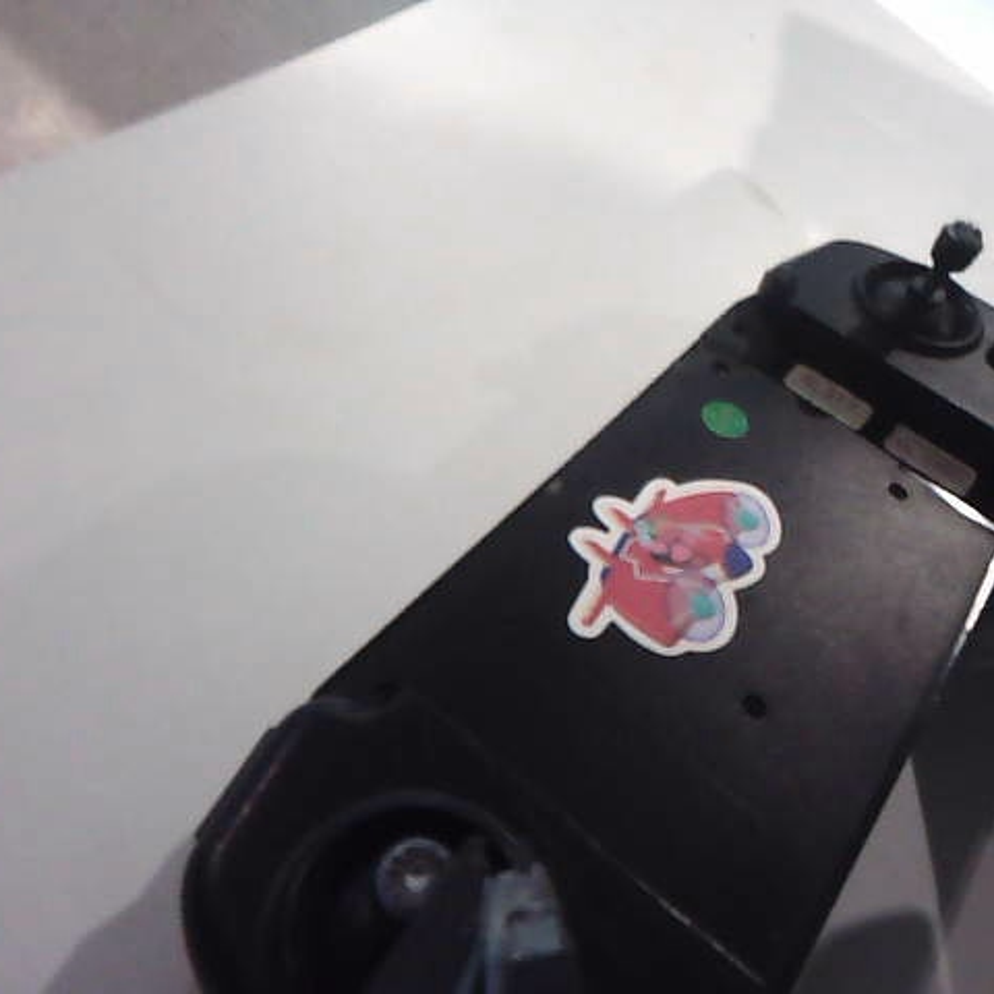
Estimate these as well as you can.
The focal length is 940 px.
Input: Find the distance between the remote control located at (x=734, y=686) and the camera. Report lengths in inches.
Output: 6.3
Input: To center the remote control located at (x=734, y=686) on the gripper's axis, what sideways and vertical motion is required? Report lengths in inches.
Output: right 1.3, then down 1.0
